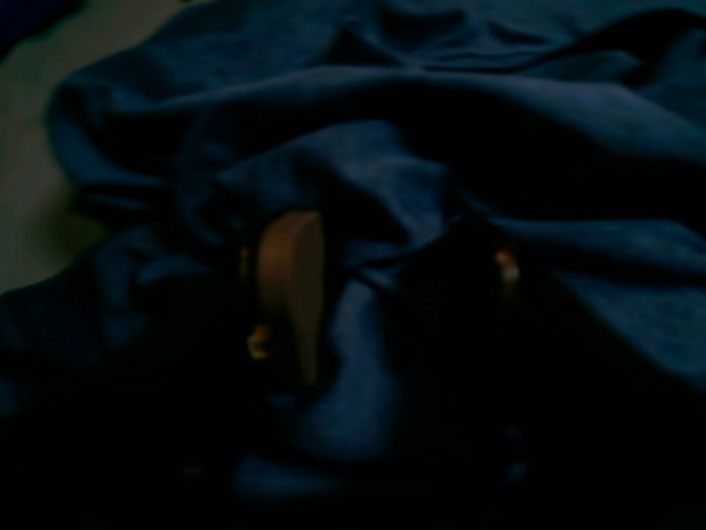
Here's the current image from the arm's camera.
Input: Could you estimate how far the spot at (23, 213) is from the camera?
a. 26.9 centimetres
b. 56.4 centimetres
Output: a
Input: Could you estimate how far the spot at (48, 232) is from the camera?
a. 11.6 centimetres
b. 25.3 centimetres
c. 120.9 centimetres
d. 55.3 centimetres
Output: b
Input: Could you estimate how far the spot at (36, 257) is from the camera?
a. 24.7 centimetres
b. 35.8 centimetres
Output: a
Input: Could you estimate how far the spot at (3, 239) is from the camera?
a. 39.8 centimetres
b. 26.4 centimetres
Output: b
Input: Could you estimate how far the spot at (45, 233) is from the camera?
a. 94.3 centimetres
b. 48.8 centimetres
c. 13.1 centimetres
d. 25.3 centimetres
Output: d
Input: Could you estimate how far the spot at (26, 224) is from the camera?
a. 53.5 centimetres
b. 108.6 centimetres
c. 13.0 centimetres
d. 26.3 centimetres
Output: d
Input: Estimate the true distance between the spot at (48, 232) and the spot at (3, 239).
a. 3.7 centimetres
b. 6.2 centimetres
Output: a
